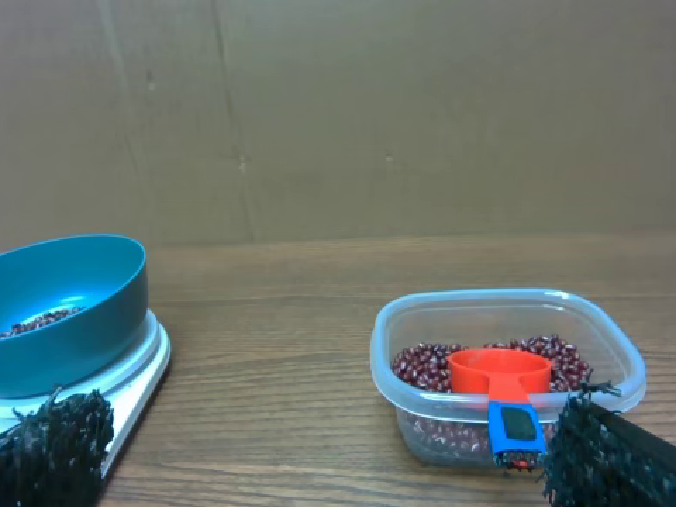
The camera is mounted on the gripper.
* **TCP-closest the orange scoop near (483, 373) or the bowl near (69, 272):** the orange scoop
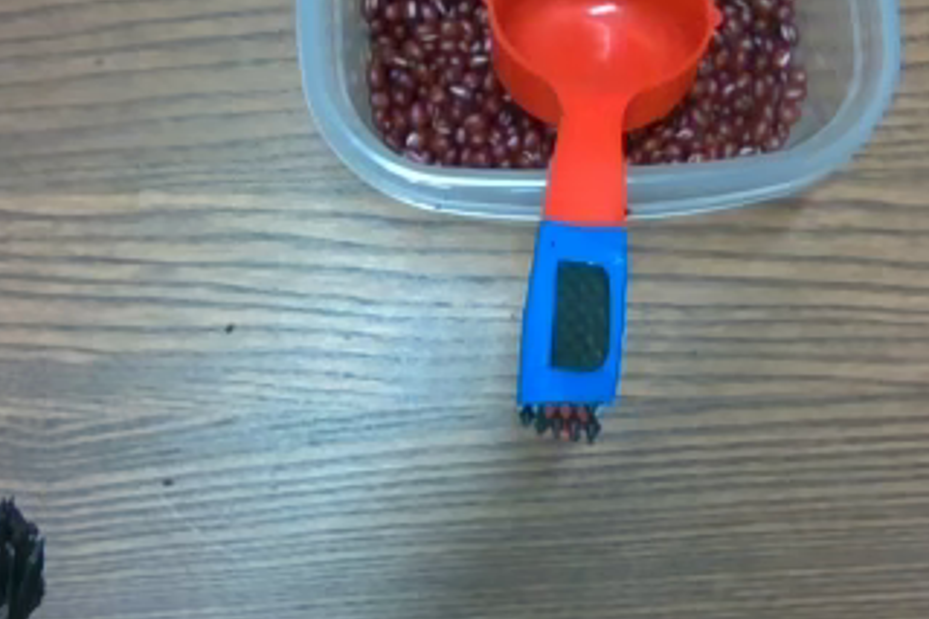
* **TCP-closest the blue handle near (573, 303) or the orange scoop near (599, 1):** the blue handle
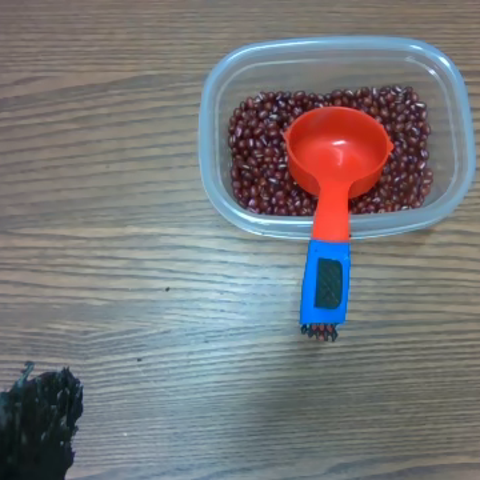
* **TCP-closest the blue handle near (326, 274) or the orange scoop near (338, 139):** the blue handle
